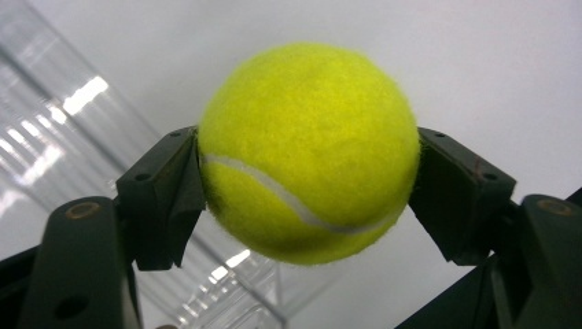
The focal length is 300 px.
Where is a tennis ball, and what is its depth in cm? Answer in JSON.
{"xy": [309, 145], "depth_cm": 7.7}
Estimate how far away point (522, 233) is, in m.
0.067
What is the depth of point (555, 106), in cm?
22.0
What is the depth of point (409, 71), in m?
0.209
